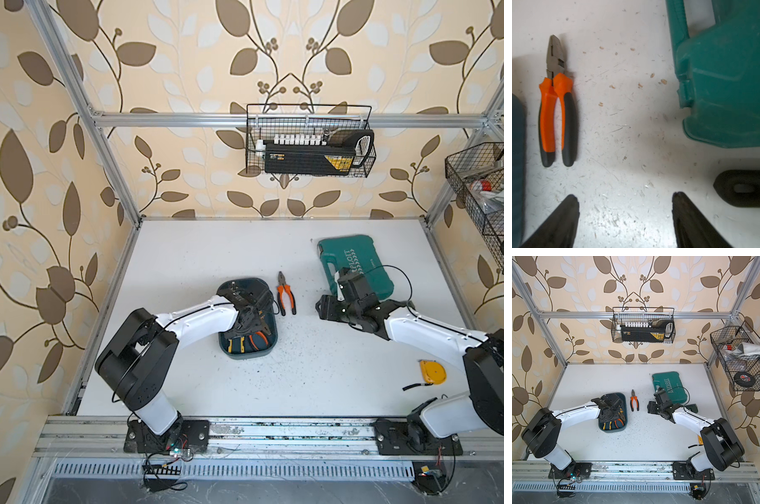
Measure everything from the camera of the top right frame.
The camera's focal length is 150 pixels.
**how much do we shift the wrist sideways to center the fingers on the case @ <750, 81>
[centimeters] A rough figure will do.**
From here, 7cm to the right.

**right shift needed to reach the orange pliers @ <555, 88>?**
no

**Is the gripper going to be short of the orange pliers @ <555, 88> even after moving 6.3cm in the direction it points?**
yes

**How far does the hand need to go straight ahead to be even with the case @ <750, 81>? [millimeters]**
Close to 27mm.

